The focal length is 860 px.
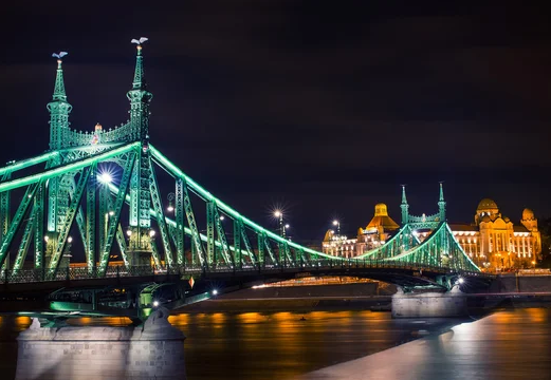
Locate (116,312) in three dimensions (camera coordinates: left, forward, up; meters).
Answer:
(7.52, 40.70, -5.84)

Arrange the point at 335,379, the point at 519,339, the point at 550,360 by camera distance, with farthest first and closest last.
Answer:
the point at 519,339 > the point at 550,360 > the point at 335,379

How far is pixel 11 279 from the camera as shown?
112ft

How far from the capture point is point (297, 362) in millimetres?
51481

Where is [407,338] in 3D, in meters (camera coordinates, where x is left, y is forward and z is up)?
(-10.80, 70.49, -12.14)

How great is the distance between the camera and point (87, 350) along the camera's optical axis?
37080mm

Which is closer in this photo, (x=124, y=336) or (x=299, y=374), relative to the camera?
(x=124, y=336)

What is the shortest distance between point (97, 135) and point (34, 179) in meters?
9.58

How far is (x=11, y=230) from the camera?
3634 centimetres

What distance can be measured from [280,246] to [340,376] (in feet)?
117

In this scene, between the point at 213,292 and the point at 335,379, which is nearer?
the point at 335,379

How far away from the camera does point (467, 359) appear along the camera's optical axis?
171 ft

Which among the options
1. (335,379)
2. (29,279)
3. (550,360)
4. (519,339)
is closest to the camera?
(29,279)

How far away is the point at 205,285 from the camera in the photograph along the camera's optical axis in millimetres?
52435

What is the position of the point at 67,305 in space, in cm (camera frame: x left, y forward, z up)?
(889, 3662, -494)

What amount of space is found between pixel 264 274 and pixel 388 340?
15794 millimetres

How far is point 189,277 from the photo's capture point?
159 feet

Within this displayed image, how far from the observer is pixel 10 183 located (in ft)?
118

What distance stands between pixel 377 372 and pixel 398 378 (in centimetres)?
270

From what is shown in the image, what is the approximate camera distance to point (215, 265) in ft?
174

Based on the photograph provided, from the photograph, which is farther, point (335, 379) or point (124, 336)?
point (335, 379)

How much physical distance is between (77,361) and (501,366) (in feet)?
77.7

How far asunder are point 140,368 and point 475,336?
41.3 meters
